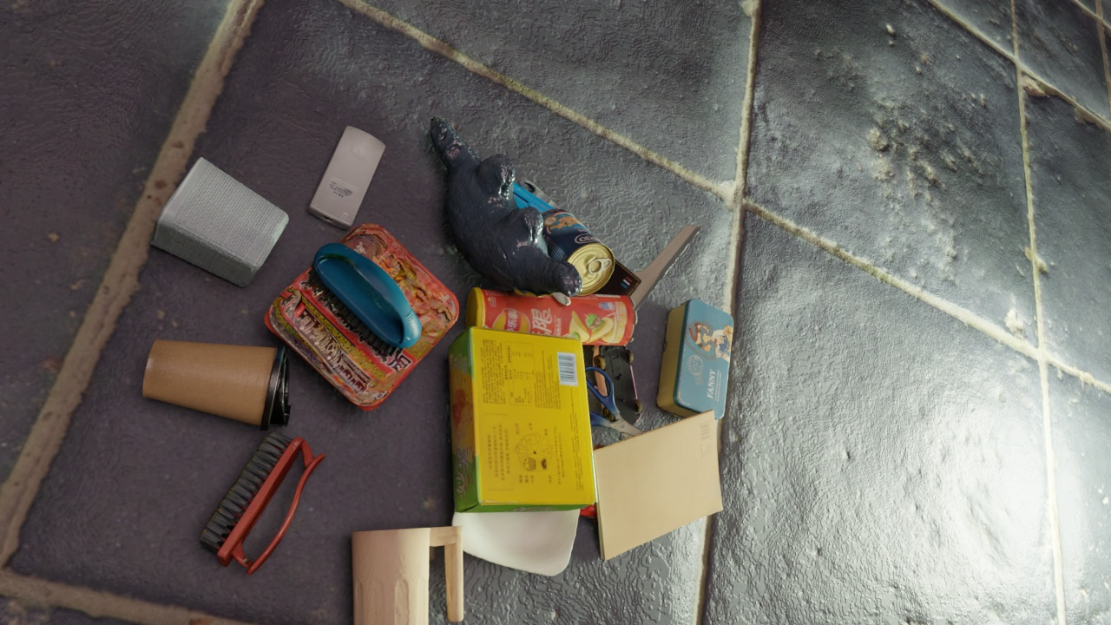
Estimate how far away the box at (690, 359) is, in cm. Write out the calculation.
Edges: (697, 299), (683, 417)
Actual span across the view ≈ 17.3 cm
Apparent span = √((697 − 683)² + (417 − 299)²) = 119 px
Focal length ≈ 800 px
Depth = focal length × actual span ÷ apparent span = 800 × 17.3 ÷ 119 = 116.3 cm
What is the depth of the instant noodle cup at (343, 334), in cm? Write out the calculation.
Edges: (415, 257), (312, 368)
Actual span across the view ≈ 17.7 cm
Apparent span = √((415 − 312)² + (368 − 257)²) = 151 px
Depth = focal length × actual span ÷ apparent span = 800 × 17.7 ÷ 151 = 93.8 cm
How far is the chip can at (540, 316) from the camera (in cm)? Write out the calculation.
Edges: (466, 313), (636, 322)
Actual span across the view ≈ 22.2 cm
Apparent span = √((636 − 466)² + (322 − 313)²) = 170 px
Depth = focal length × actual span ÷ apparent span = 800 × 22.2 ÷ 170 = 104.5 cm
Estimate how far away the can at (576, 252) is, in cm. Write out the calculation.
Edges: (549, 209), (604, 286)
Actual span across the view ≈ 12.4 cm
Apparent span = √((604 − 549)² + (286 − 209)²) = 95 px
Depth = focal length × actual span ÷ apparent span = 800 × 12.4 ÷ 95 = 104.4 cm
